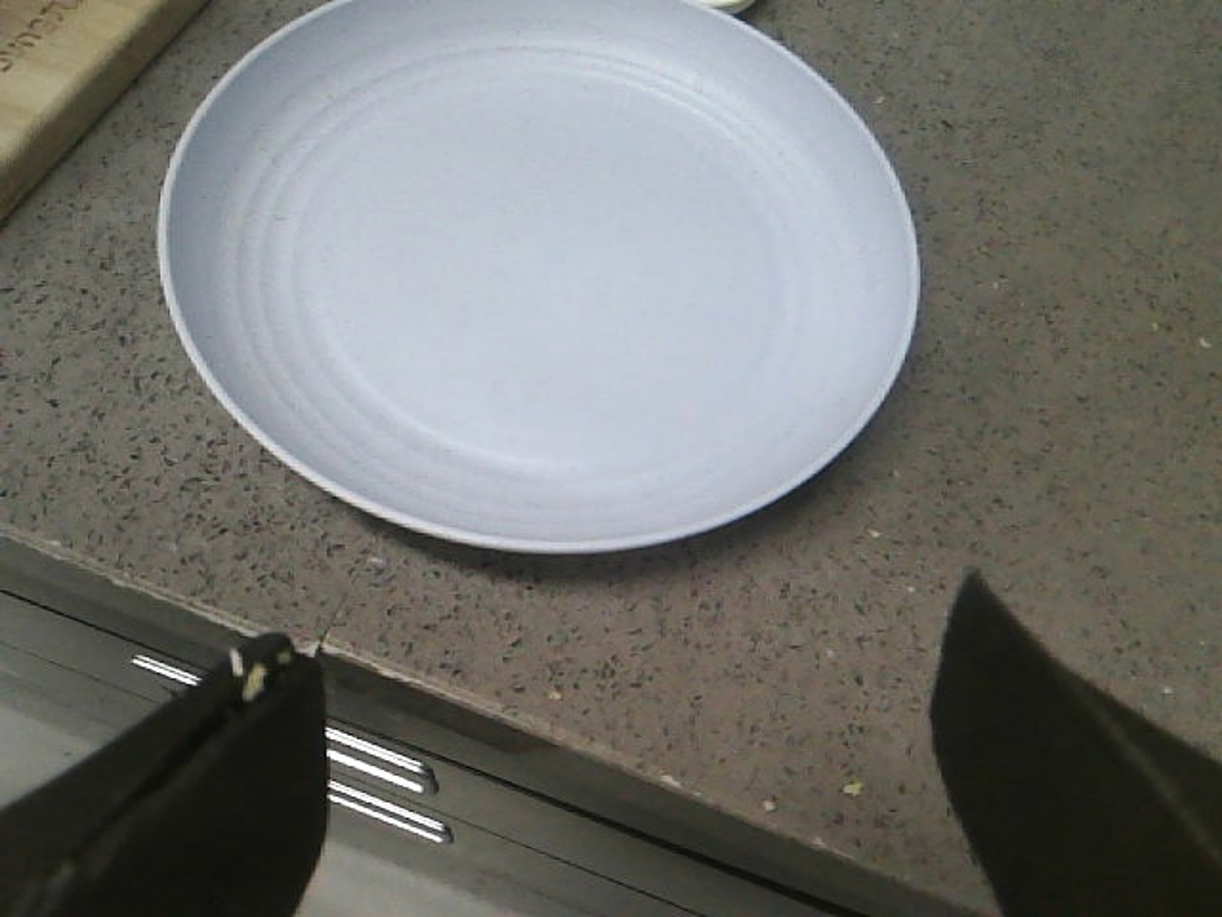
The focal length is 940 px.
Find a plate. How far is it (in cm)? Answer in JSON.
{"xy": [548, 276], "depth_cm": 30.8}
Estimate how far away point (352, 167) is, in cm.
31.8
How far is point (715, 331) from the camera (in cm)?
30.3
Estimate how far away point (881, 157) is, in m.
0.310
